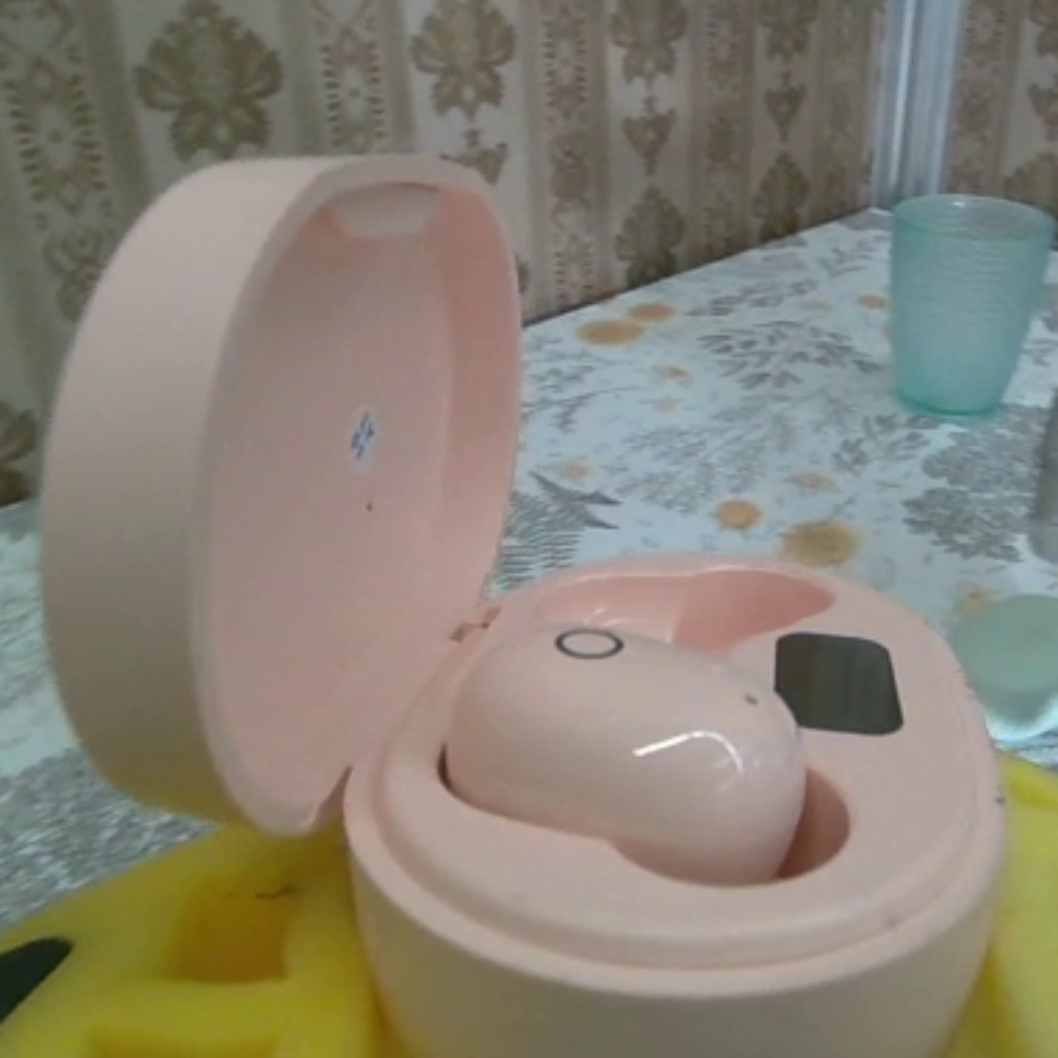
**If the pink charging case located at (283, 441) were pushed directly away from the centre of the photo, which way would it move in the image, right or left?**
left

**If this photo were rotated 90 degrees clockwise, would the pink charging case located at (283, 441) end up nearer the bottom or top?**
top

